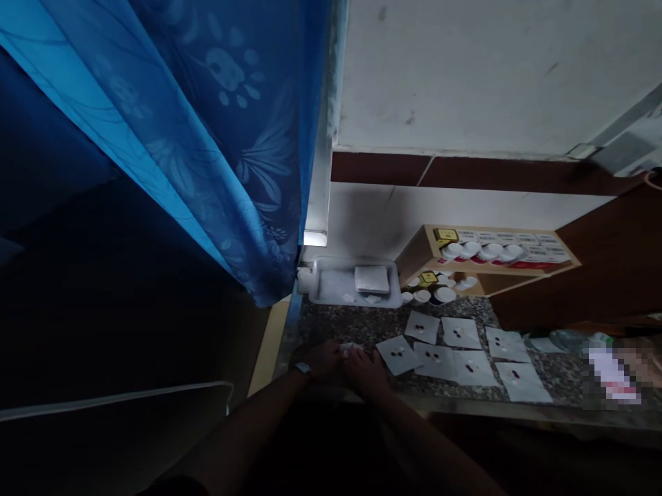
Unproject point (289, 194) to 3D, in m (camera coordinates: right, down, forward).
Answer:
(-0.063, -0.108, 0.328)

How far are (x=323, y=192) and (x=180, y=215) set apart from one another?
31.8 cm

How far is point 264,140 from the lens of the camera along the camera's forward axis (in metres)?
0.215

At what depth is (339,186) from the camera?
0.434m

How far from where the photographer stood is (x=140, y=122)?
8.97 inches

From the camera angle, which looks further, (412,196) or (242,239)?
(242,239)

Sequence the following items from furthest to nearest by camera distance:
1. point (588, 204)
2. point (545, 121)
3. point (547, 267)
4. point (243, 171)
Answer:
point (547, 267), point (588, 204), point (545, 121), point (243, 171)

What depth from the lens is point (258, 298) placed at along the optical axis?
785mm

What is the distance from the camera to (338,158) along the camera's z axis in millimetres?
366

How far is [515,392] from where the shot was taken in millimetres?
555

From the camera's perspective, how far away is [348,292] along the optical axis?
70.8cm

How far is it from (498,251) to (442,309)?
313 mm

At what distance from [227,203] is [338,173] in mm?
212

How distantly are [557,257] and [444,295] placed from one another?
270 mm

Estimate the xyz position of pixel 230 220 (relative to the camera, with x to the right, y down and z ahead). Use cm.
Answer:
(-19.6, -7.2, 42.0)

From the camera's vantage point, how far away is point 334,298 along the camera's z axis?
0.685 metres

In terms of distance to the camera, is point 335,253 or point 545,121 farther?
point 335,253

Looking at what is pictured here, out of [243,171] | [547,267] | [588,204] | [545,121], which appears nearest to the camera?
[243,171]

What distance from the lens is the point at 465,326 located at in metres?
0.654

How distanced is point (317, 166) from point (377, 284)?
0.479 m

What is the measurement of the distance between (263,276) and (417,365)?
536 mm

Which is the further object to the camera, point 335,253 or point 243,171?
point 335,253

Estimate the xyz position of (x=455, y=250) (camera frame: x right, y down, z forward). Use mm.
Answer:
(270, 8, 485)
